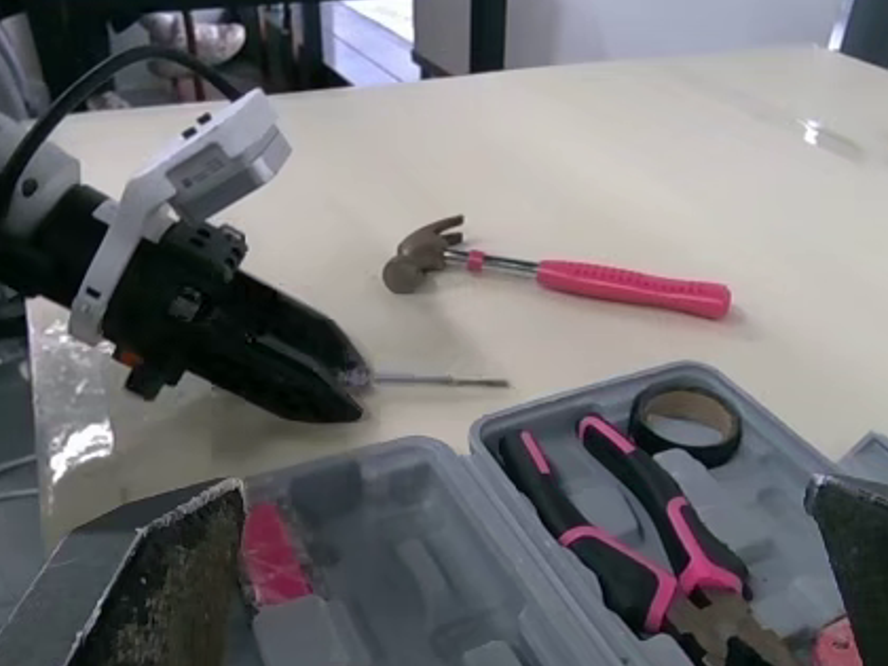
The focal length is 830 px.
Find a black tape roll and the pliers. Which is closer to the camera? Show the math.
Black tape roll: at (690, 402), depth: about 34.3 cm
Pliers: at (694, 601), depth: about 26.1 cm
Depths: 26.1 < 34.3
Closer: pliers
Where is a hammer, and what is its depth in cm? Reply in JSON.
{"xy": [432, 248], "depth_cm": 45.2}
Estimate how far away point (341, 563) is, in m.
0.28
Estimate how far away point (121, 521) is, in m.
0.08
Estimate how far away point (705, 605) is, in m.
0.26
